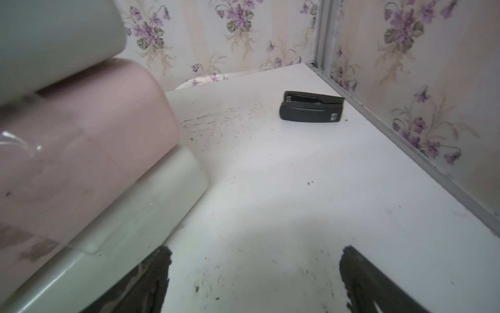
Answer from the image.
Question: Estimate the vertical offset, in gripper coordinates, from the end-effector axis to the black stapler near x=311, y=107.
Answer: Move the gripper 2.5 centimetres up.

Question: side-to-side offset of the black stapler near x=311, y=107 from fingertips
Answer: My estimate is 9.6 centimetres right.

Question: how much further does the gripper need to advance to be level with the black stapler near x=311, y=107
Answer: 22.8 centimetres more.

